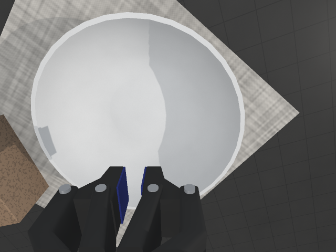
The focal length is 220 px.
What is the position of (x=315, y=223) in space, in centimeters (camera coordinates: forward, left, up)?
(24.6, -16.9, -11.2)

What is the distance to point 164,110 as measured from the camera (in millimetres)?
191

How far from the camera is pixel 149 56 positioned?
0.168 m

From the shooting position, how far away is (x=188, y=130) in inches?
7.74

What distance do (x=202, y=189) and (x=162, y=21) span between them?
0.129 metres

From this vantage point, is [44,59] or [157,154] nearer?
[44,59]

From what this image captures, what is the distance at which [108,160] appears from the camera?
0.663 ft

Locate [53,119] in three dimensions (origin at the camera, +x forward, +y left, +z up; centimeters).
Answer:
(17.0, 9.0, 0.5)

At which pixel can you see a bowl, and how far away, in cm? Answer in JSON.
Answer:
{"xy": [137, 103], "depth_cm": 18.9}

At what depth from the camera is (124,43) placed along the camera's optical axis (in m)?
0.156

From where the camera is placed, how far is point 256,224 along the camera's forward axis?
0.821 feet

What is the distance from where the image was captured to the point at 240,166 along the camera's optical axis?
0.218 metres

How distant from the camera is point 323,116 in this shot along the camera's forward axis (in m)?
0.193

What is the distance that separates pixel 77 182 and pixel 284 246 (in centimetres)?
25.3

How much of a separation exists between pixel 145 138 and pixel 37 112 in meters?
0.090

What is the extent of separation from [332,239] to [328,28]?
23.9 centimetres

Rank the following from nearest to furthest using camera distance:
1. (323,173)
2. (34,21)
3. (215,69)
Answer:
(215,69) → (34,21) → (323,173)

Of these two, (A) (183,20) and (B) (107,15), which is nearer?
(B) (107,15)
